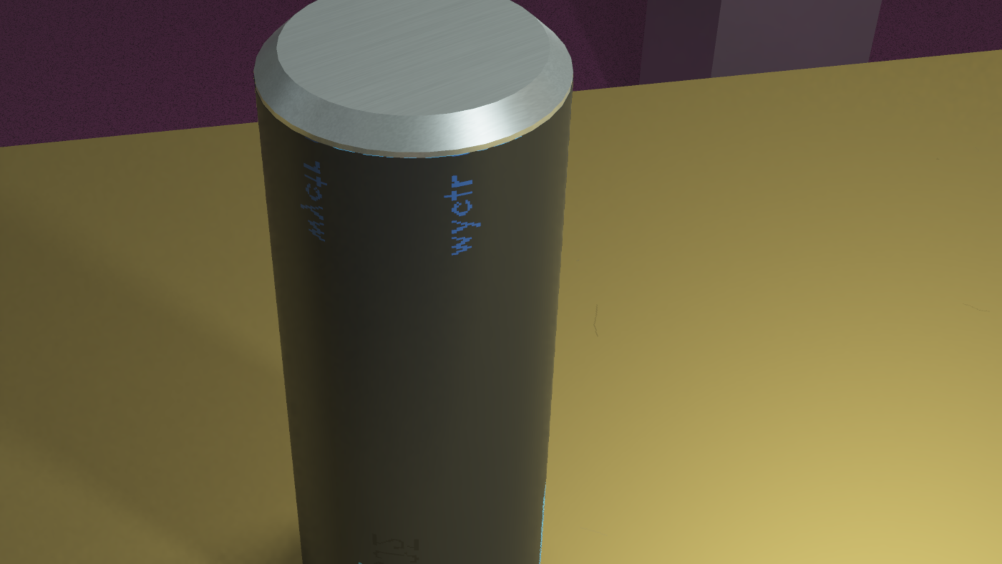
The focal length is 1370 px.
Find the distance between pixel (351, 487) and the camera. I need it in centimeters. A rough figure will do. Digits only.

26

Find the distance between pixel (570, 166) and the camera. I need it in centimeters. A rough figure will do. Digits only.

44

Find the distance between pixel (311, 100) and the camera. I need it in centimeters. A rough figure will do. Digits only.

21

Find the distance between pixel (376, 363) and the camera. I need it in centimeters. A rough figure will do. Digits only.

24

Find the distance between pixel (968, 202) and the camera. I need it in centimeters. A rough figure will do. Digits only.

43

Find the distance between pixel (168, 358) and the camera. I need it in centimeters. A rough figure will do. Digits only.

36

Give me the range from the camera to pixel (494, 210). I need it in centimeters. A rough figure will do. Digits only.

22

